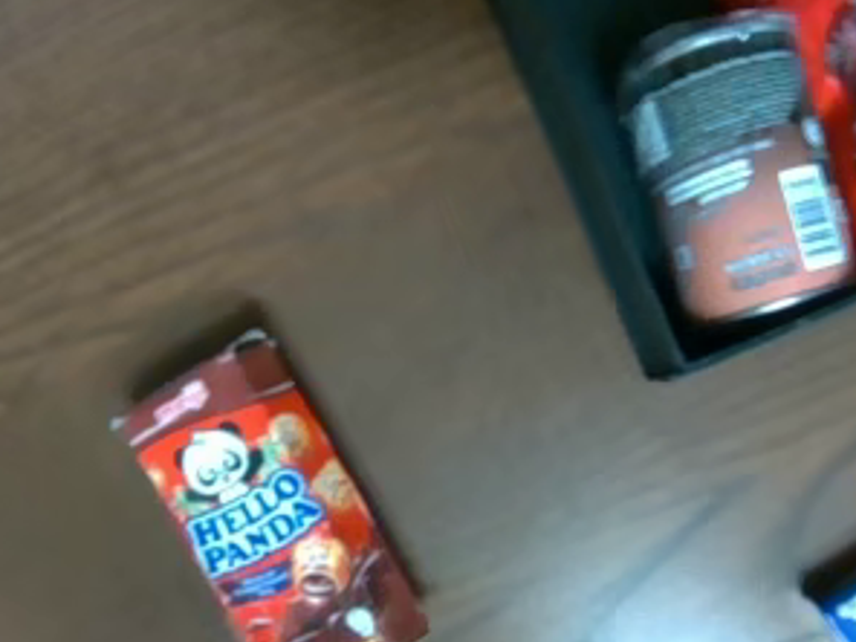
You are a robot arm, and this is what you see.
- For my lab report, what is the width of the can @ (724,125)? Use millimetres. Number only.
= 62
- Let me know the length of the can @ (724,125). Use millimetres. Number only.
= 105
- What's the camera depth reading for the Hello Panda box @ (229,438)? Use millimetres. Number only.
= 383
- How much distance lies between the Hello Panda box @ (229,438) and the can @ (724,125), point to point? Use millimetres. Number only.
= 222
